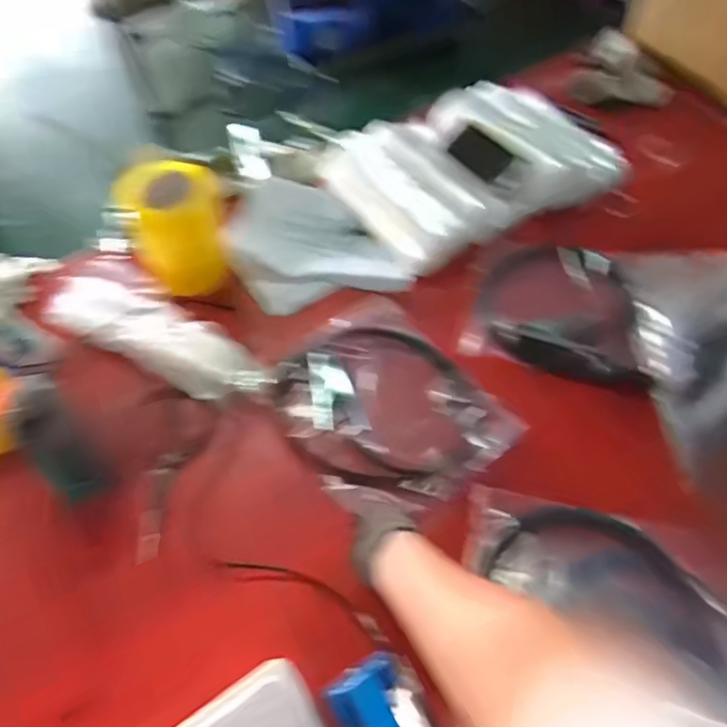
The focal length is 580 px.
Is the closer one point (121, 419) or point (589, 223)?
point (121, 419)

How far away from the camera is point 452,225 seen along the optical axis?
858 millimetres

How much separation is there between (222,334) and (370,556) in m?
0.398

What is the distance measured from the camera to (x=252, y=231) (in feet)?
3.112

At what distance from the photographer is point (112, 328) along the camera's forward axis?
30.56 inches

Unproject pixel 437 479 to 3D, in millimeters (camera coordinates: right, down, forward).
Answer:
(86, 136, 679)

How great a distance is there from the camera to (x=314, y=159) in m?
1.009

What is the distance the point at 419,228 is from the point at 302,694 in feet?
2.040

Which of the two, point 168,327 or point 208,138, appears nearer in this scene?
point 168,327

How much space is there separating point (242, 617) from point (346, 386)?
304mm

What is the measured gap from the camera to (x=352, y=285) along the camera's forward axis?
2.989 ft

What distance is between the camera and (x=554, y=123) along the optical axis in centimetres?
106.3

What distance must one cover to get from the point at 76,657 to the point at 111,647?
3.4cm

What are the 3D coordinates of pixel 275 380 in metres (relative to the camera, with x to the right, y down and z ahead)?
(-0.116, 0.023, 0.763)

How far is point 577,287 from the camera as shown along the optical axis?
0.868m

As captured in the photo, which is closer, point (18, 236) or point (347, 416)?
point (347, 416)

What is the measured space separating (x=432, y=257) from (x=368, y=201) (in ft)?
0.520

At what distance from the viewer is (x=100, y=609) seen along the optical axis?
630mm

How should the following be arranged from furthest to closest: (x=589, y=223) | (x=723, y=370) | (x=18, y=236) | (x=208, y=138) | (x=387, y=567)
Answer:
(x=208, y=138) → (x=18, y=236) → (x=589, y=223) → (x=723, y=370) → (x=387, y=567)

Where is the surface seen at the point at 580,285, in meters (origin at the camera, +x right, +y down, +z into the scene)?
(0.323, -0.115, 0.864)

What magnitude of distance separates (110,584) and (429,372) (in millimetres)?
456

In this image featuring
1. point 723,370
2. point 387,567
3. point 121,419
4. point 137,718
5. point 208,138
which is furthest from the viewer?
point 208,138

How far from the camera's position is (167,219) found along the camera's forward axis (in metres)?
0.797
